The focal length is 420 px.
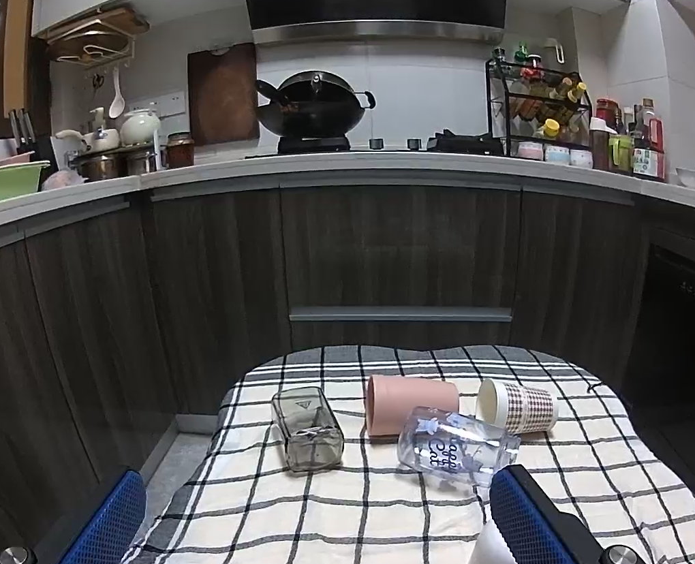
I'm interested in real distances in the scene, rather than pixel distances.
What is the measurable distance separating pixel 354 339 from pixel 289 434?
2.275 ft

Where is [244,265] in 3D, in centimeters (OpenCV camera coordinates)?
(-26.6, -4.7, 106.5)

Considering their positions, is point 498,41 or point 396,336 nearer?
point 396,336

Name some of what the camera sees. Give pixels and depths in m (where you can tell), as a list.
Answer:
- pink cup (410, 401): 0.467 m
- clear square glass (307, 438)
- checked paper cup (516, 404): 0.455 m
- clear printed glass (454, 449)

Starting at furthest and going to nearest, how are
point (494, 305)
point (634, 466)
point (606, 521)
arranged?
point (494, 305)
point (634, 466)
point (606, 521)

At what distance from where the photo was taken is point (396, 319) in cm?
108.1

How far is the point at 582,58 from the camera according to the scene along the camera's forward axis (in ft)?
4.113

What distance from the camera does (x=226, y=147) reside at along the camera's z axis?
1.510 metres

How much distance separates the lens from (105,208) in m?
0.860

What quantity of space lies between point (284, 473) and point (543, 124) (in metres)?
1.455

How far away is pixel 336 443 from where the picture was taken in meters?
0.424

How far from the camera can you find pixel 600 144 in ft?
3.864

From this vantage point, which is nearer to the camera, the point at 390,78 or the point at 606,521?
the point at 606,521

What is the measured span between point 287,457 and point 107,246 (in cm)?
73.3

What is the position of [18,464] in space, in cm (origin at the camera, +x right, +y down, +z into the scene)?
(-57.1, 29.2, 50.3)

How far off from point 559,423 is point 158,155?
1.446 meters

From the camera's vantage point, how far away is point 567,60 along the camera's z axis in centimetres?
128.6

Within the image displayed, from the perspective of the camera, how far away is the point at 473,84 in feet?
4.699
